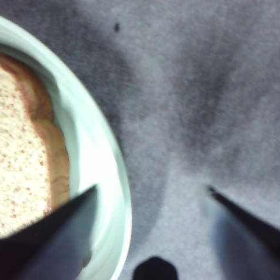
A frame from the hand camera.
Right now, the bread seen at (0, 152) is 92 millimeters from the gripper tips.
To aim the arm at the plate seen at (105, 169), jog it 27 millimeters left and 2 millimeters up.
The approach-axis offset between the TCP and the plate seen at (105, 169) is 30 millimeters.
